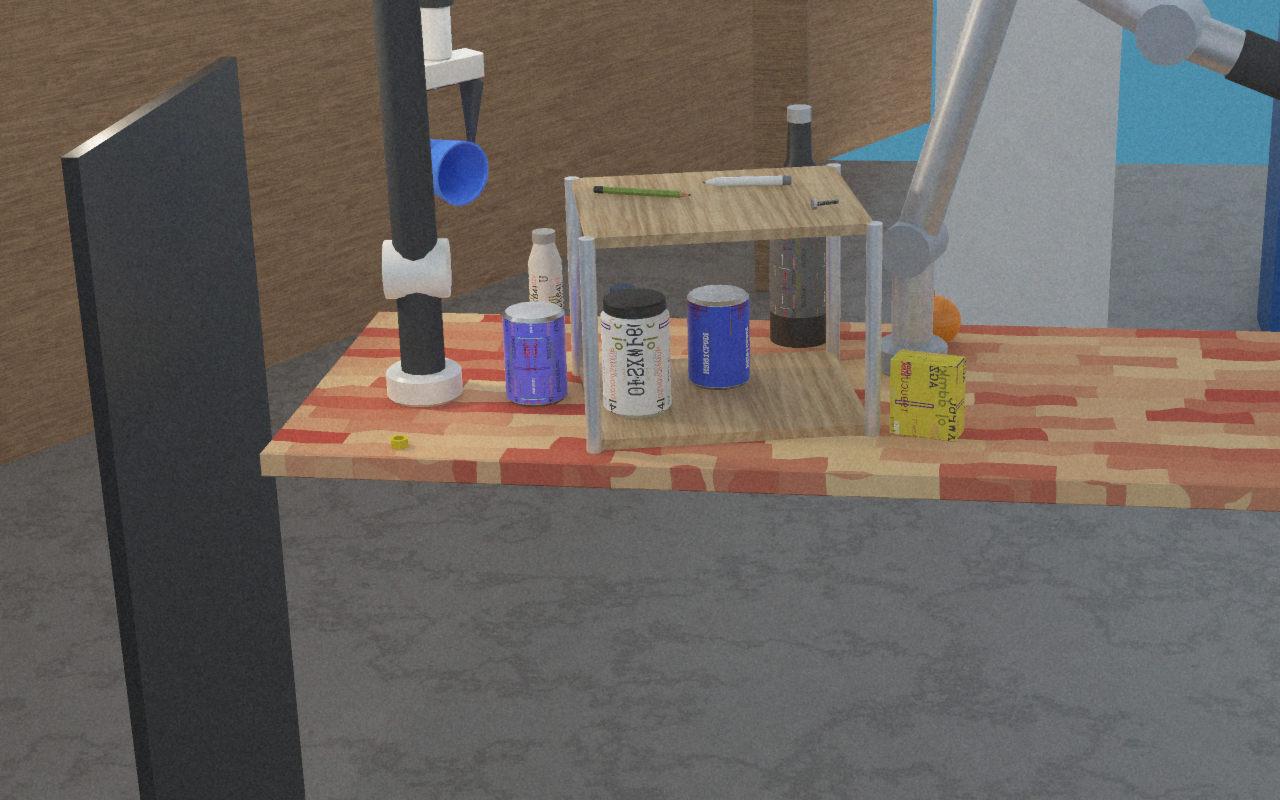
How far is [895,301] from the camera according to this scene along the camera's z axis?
263.4 centimetres

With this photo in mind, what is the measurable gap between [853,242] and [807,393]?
12.291 ft

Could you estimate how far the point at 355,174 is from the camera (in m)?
5.502

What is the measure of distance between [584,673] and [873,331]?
1.562 metres

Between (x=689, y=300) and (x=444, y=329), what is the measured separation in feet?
1.422

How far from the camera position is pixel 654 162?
253.72 inches

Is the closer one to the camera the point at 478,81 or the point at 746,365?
the point at 746,365

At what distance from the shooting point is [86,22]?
187.96 inches

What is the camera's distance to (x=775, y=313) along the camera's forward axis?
9.063 ft

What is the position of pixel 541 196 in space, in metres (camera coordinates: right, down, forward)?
(-0.274, -0.566, 6.078)

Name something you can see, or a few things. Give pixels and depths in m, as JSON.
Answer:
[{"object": "can", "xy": [718, 337], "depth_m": 2.563}, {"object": "pencil", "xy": [639, 192], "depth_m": 2.520}]

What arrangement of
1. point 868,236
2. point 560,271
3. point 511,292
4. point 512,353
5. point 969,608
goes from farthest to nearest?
point 511,292, point 969,608, point 560,271, point 512,353, point 868,236

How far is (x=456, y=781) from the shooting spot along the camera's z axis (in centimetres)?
350.6

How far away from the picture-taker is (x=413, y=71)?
2451 mm

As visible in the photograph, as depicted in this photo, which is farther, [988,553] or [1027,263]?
[1027,263]

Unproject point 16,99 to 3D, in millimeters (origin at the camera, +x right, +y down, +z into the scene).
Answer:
(-1334, -643, 4674)

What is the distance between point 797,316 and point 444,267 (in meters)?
0.472

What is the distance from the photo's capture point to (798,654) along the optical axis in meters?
3.886
